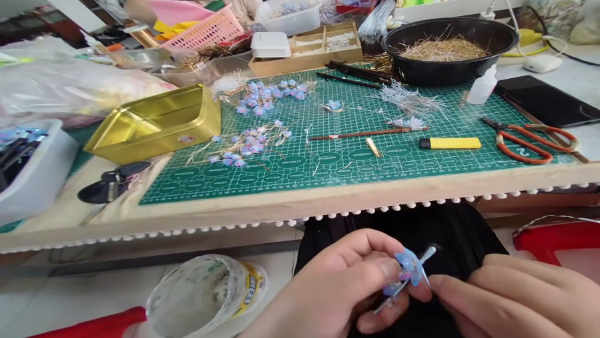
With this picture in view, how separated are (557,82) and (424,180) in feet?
1.106

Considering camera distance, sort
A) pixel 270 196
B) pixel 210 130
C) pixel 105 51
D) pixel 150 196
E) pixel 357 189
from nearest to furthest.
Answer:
pixel 357 189 < pixel 270 196 < pixel 150 196 < pixel 210 130 < pixel 105 51

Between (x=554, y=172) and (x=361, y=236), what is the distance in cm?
27.4

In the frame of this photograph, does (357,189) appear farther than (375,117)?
No

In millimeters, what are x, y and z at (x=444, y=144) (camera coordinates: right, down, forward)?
(207, -46, 261)

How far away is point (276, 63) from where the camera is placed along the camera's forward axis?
545 mm

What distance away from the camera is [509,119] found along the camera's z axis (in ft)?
0.839

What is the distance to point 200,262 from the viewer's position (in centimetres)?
93.1

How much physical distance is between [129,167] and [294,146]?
0.284 metres

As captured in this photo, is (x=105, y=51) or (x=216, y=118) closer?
(x=216, y=118)

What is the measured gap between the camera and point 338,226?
40.7cm

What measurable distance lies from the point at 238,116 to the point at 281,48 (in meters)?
0.237

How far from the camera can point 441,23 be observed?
1.206 ft

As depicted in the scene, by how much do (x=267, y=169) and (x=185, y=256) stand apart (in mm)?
1124

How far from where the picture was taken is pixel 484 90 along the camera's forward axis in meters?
0.269

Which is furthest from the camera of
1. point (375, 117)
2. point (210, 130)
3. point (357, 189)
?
point (210, 130)

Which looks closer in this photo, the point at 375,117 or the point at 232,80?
the point at 375,117

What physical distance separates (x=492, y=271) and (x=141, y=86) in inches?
29.56

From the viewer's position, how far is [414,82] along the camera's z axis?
367 millimetres

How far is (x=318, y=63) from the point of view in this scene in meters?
0.522

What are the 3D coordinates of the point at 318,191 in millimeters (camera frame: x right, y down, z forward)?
(27, 39, 289)

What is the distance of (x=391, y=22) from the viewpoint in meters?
0.392

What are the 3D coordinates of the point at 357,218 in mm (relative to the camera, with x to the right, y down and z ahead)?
(117, 132, 419)
